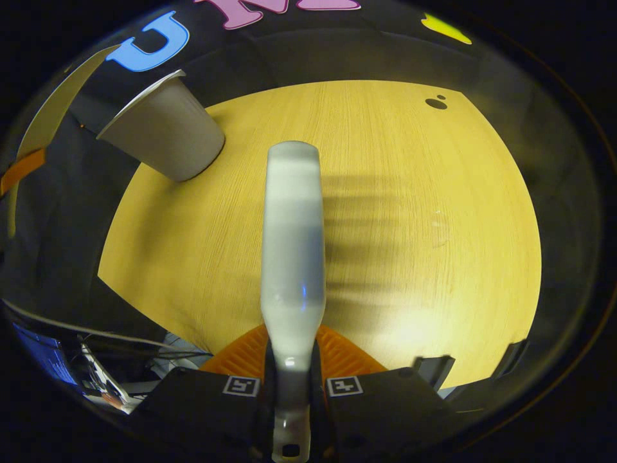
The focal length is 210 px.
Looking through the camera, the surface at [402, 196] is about 27.2 cm away.
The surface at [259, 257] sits 28.5 cm from the camera.
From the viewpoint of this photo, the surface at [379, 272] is 24.4 cm away.
